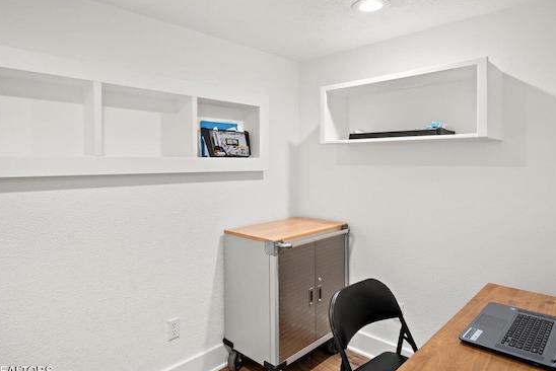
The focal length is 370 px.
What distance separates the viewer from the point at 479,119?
1.96 metres

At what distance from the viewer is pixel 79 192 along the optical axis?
1.99 meters

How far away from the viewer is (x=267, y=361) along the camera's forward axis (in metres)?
2.37

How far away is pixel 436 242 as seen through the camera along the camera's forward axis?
243 cm

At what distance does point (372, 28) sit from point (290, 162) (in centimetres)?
126

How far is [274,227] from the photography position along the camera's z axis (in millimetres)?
2725

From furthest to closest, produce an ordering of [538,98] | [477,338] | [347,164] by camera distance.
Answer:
[347,164] → [538,98] → [477,338]

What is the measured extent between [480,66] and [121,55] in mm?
2020

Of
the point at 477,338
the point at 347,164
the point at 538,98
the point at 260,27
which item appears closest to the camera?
the point at 477,338

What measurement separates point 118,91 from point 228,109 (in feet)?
2.73

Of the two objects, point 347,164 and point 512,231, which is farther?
point 347,164

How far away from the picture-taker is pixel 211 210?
8.50ft

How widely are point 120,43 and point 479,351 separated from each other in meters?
2.32

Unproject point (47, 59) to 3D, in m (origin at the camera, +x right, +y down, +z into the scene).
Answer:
(-1.13, -0.62, 1.81)

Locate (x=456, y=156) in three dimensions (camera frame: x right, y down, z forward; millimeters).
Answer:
(1139, -186, 2321)

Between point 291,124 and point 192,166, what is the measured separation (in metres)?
1.10

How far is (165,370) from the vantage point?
7.77 ft

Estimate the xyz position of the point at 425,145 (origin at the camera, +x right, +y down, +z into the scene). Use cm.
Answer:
(100, -27, 245)

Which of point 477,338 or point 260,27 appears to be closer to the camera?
point 477,338

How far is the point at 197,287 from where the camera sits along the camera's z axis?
2523mm

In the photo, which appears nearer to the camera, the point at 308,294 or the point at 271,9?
the point at 271,9

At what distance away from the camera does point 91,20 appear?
6.61 feet

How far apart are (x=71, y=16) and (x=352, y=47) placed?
73.4 inches
